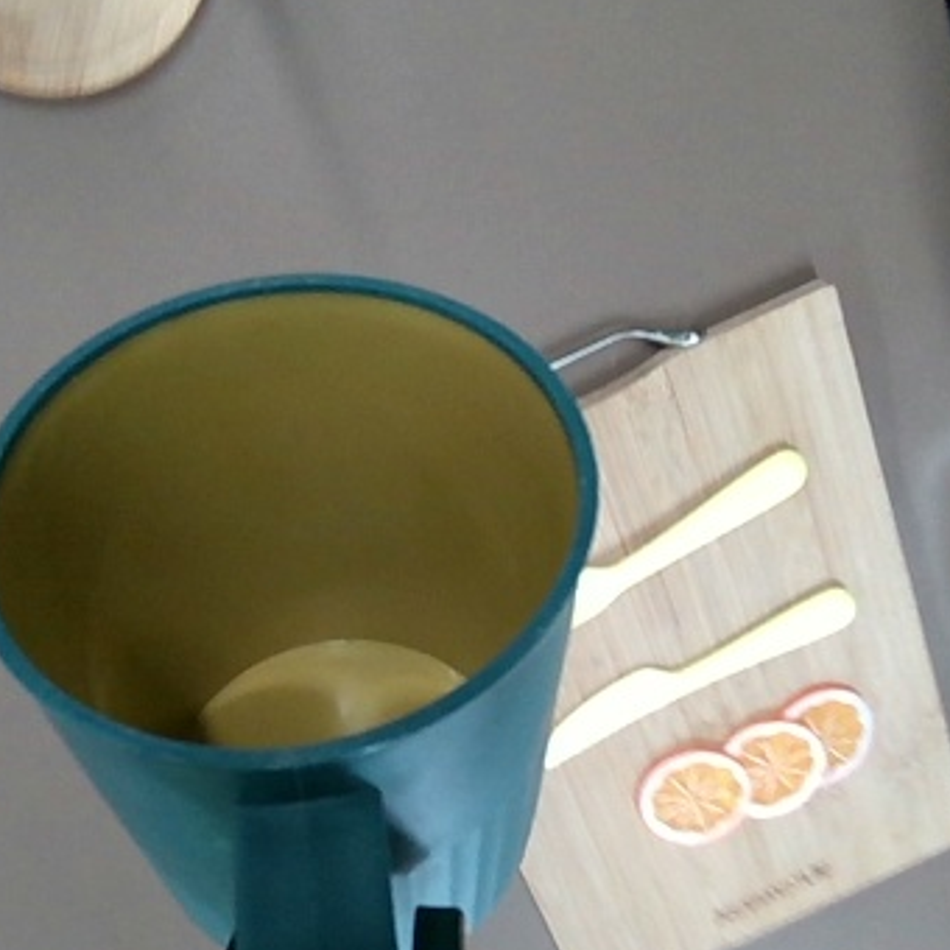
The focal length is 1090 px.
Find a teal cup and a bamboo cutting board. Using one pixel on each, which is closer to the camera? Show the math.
Teal cup: pixel (280, 526), depth ≈ 18.0 cm
Bamboo cutting board: pixel (641, 909), depth ≈ 59.5 cm
Compare the depths: 18.0 < 59.5
Closer to the camera: teal cup
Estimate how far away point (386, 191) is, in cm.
45.4
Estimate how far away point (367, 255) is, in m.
0.462
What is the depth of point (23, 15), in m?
0.402
